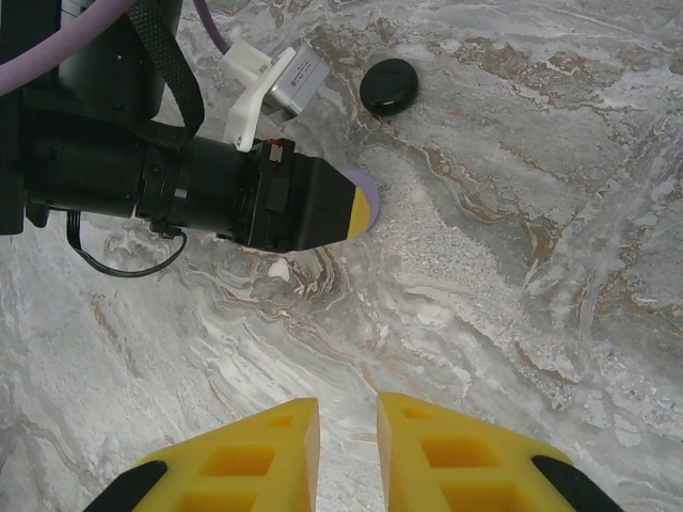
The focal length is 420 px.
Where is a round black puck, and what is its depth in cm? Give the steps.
Location: (388, 86)
Edges: (360, 88), (418, 88)
Size in the image = 418 − 360 = 58 px
True size ≈ 4.9 cm
Depth = focal length × true size ÷ size in the image = 420 × 4.9 ÷ 58 = 35.5 cm
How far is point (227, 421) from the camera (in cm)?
32.7
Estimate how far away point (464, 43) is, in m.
0.341
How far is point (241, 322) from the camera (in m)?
0.348
